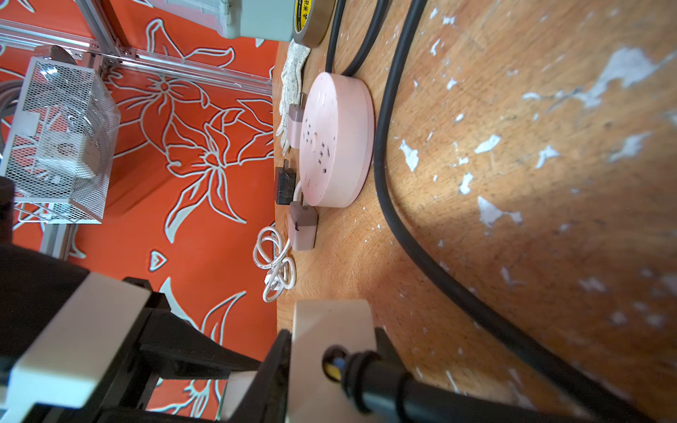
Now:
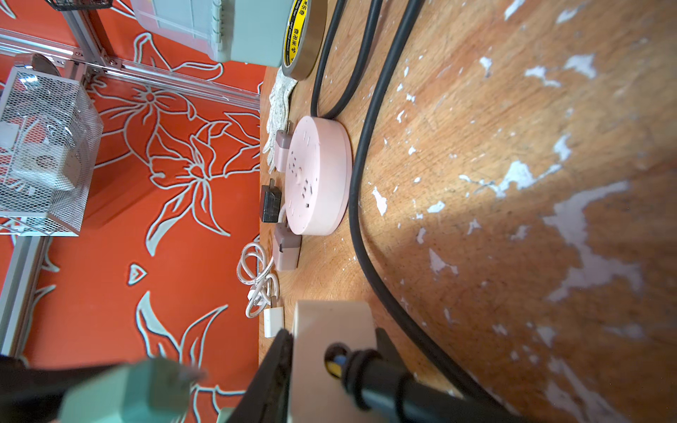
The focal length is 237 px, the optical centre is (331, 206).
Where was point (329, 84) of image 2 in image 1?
[346, 41]
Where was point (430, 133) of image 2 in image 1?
[478, 54]
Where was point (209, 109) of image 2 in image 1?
[222, 96]
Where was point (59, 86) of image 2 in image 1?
[76, 75]
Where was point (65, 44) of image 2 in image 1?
[81, 36]
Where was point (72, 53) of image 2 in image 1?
[88, 45]
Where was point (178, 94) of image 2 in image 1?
[191, 83]
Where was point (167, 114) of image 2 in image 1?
[181, 102]
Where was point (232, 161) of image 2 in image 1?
[246, 149]
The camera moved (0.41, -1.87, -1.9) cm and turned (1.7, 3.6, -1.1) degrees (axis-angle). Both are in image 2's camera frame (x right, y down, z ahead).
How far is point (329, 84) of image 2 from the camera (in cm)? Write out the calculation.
Same point in image 1: (346, 41)
Lens distortion: small, but non-square pixels can throw off triangulation
Depth by eye ≈ 23.9 cm
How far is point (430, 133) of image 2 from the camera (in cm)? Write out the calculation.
Same point in image 1: (478, 54)
Lens distortion: small, but non-square pixels can throw off triangulation
Depth by eye ≈ 11.9 cm
